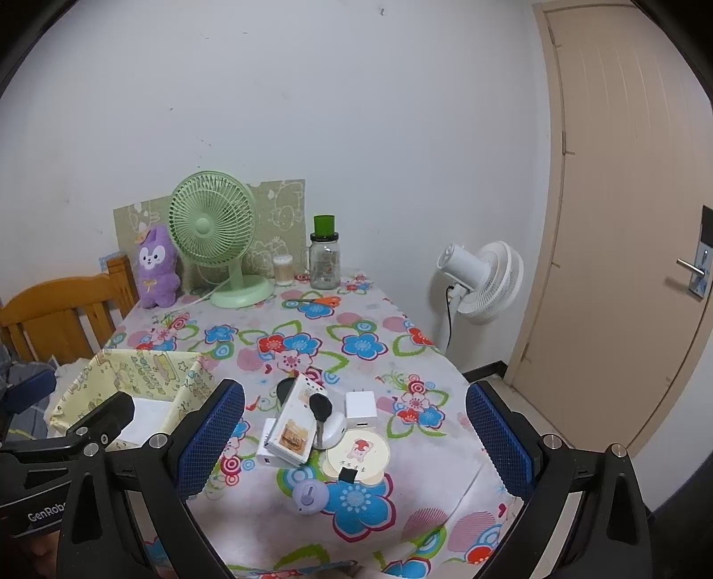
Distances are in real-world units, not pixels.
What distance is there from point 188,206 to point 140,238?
0.279 m

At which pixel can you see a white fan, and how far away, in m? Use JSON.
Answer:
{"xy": [484, 280], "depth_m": 0.783}

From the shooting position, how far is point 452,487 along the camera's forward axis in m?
0.236

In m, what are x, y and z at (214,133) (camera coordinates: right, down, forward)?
(-0.374, -0.457, 0.558)

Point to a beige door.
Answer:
[624, 222]

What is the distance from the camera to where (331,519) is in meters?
0.210

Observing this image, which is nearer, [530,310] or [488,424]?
[488,424]

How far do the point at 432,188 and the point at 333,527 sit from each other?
0.898 m

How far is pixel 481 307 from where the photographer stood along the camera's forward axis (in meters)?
0.761

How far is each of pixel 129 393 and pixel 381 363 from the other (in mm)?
422

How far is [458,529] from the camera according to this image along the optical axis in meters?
0.189

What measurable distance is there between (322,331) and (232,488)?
1.112 feet

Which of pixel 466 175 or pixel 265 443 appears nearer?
pixel 265 443

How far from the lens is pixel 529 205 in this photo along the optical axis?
37.61 inches

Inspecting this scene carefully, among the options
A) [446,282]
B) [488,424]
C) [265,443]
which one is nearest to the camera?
[488,424]

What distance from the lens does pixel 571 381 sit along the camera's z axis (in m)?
0.928

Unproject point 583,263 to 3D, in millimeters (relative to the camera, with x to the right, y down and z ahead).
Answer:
(941, -168, 828)

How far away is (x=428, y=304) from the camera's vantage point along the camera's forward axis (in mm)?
1020

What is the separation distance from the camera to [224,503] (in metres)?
0.211
